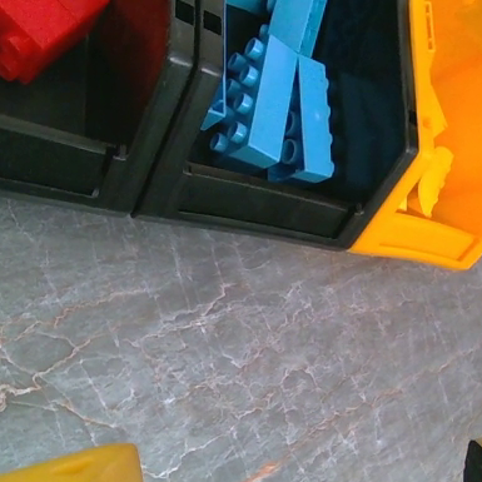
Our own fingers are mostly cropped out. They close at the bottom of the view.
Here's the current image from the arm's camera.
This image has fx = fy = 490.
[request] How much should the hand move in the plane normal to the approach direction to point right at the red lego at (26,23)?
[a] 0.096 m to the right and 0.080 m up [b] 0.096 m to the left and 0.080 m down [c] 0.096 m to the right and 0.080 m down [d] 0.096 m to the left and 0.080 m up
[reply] d
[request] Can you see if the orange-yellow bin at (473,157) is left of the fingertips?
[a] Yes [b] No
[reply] b
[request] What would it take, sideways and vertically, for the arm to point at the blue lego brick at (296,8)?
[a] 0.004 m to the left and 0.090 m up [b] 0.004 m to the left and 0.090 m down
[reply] a
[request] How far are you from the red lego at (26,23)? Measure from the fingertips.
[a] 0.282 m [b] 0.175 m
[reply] b
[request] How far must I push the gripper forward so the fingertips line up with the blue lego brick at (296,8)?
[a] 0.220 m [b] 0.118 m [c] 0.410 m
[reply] a
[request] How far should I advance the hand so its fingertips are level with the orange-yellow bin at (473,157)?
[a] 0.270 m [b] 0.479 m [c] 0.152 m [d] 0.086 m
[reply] a
